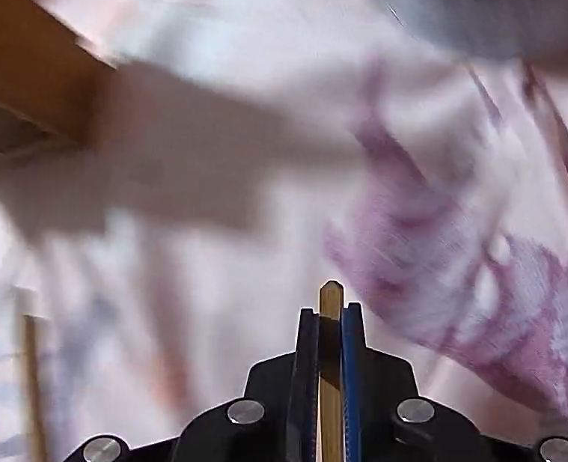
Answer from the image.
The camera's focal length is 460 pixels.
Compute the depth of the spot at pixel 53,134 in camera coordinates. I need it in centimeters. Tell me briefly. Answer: 23.7 centimetres, roughly.
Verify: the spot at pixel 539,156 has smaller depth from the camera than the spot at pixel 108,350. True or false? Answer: True
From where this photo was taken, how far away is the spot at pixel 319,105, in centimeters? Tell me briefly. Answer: Roughly 20.1 centimetres from the viewpoint.
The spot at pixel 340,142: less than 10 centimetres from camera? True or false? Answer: False
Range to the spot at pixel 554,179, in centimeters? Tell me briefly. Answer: About 14.7 centimetres from the camera.
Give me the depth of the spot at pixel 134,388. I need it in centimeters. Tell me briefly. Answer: About 20.9 centimetres.
